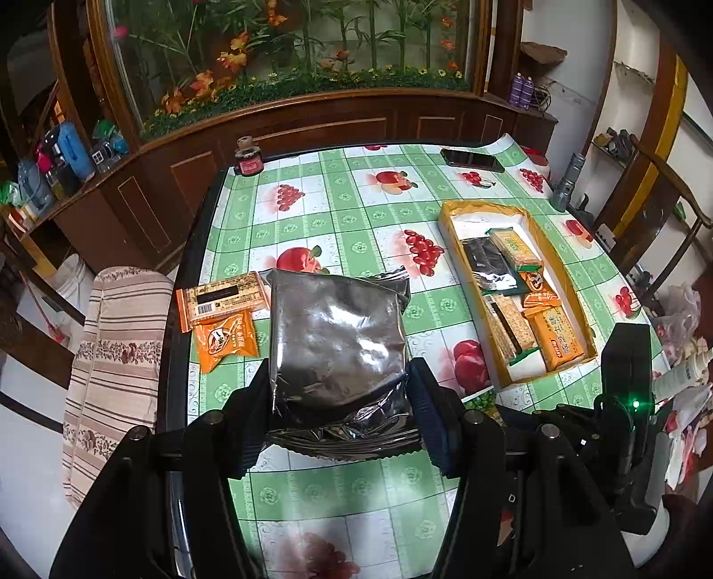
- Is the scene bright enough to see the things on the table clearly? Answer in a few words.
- Yes, it's well lit.
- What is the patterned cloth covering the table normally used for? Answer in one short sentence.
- It protects and decorates the tabletop.
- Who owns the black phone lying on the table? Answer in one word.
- Unknown
- For this image, determine the depth of the counter at (357,490). Use inches. Reply in plain English.
- Roughly 8.9in from the viewpoint.
